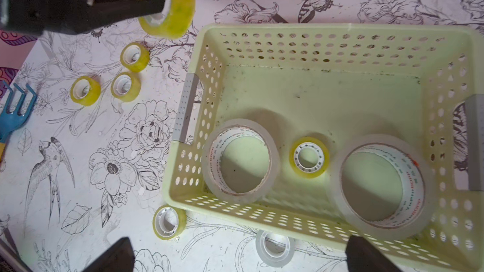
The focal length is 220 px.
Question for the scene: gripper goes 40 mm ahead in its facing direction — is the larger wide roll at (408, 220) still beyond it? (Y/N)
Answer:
Y
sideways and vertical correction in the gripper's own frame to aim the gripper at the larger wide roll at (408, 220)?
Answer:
164 mm to the right, then 90 mm down
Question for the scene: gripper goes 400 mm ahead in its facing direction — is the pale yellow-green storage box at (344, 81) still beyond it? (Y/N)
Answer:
N
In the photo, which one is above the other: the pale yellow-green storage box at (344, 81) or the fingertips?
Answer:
the pale yellow-green storage box at (344, 81)
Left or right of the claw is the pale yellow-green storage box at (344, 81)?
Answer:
right
